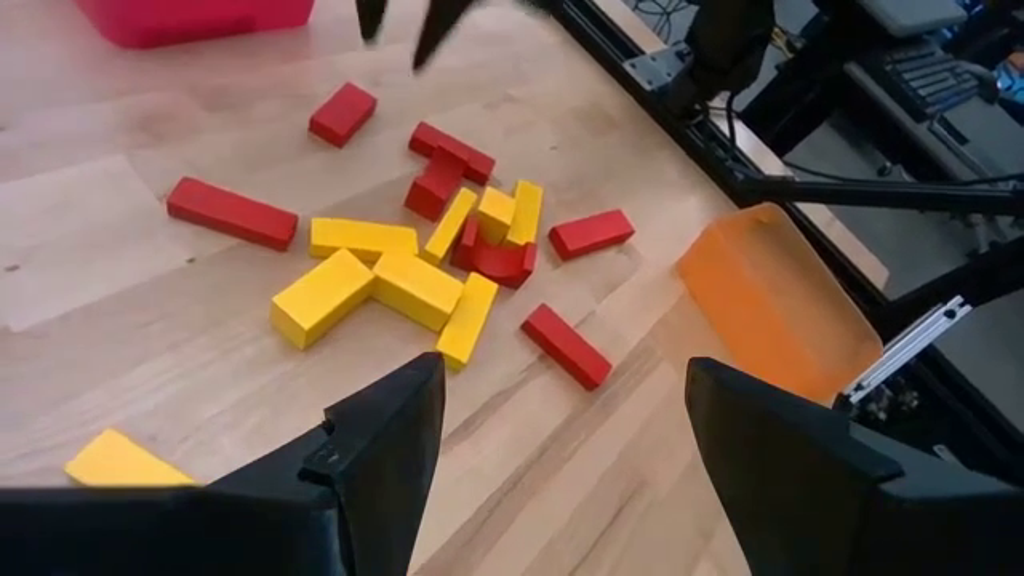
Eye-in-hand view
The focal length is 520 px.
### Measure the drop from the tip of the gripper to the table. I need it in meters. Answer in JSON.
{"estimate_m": 0.238}

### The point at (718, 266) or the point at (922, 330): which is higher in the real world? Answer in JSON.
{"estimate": "point at (922, 330)"}

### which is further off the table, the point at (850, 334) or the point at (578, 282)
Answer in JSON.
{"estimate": "point at (850, 334)"}

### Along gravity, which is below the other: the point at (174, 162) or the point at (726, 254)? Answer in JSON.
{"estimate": "point at (174, 162)"}

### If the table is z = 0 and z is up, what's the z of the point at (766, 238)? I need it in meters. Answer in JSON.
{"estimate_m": 0.054}

